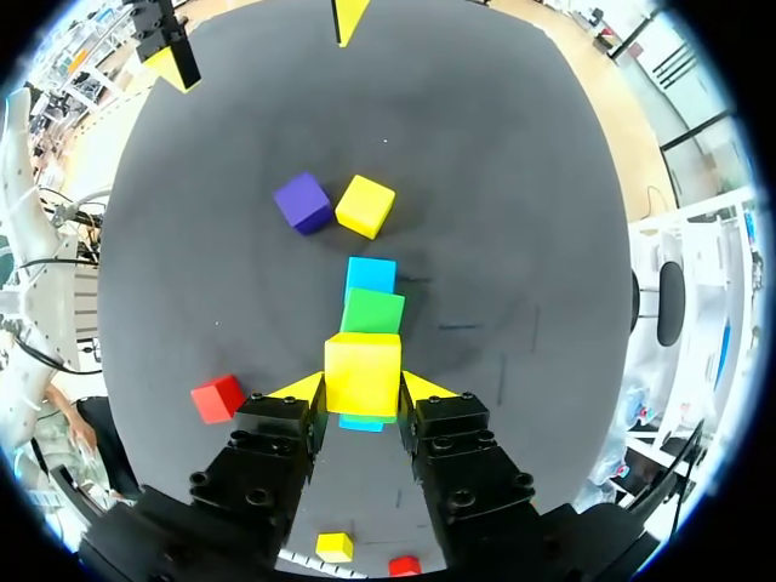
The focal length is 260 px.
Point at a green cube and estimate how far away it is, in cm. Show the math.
Position in the image: (372, 312)
Opposite edges: (345, 308), (401, 319)
Size in pixels = √((401 − 345)² + (319 − 308)²) = 57 px
Physical size ≈ 2.9 cm
Distance = focal length × physical size ÷ size in pixels = 260 × 2.9 ÷ 57 = 13.2 cm
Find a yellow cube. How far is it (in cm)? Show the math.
Position in the image: (361, 211)
Opposite edges: (343, 195), (386, 217)
Size in pixels = √((386 − 343)² + (217 − 195)²) = 48 px
Physical size ≈ 3.2 cm
Distance = focal length × physical size ÷ size in pixels = 260 × 3.2 ÷ 48 = 17.3 cm
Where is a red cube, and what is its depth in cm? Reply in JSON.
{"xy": [216, 399], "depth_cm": 15.2}
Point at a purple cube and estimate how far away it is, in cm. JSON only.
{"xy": [306, 206], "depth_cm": 16.1}
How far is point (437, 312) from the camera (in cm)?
18.9
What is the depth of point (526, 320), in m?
0.190
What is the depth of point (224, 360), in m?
0.183
